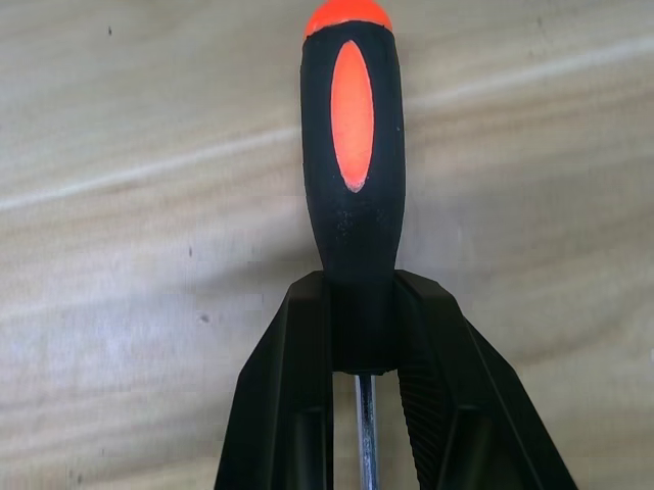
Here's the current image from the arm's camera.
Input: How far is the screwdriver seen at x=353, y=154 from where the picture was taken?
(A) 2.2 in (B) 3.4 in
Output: B
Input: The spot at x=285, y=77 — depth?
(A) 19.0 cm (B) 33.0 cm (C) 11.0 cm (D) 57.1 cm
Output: C
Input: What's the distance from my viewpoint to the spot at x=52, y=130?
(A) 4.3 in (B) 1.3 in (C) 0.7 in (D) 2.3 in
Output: A
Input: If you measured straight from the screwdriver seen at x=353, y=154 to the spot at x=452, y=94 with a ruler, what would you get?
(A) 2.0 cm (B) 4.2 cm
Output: B
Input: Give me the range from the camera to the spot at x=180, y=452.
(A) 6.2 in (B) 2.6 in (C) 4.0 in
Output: C
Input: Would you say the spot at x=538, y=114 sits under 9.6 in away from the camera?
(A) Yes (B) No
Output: A
